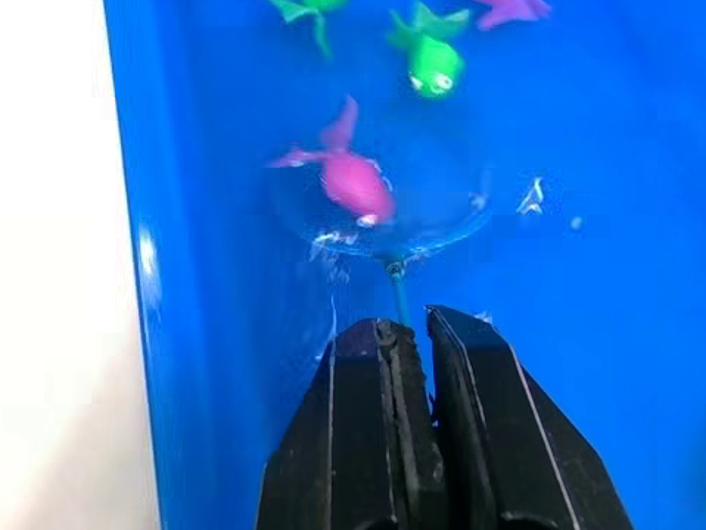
Give the depth of the pink fish @ (x=353, y=183) relative to the camera. [cm] Answer in JSON. Answer: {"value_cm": 16.3}
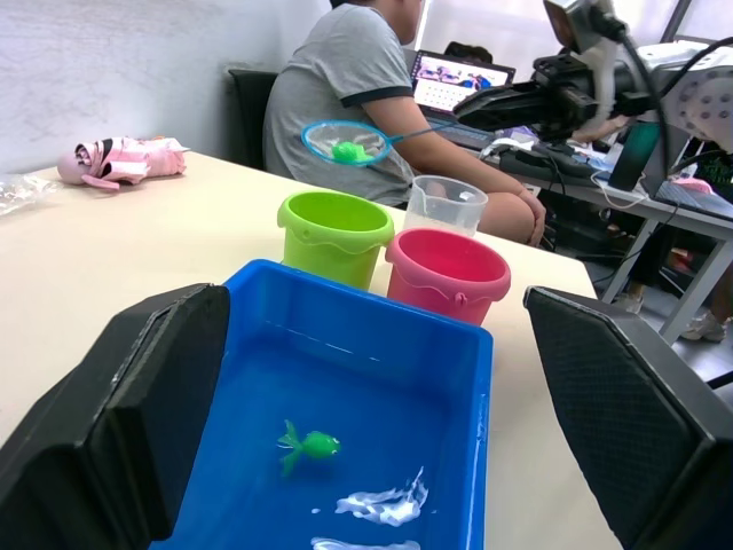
Give the depth of the cup @ (x=444, y=205) relative to the camera. [cm] Answer in JSON. Answer: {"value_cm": 54.5}
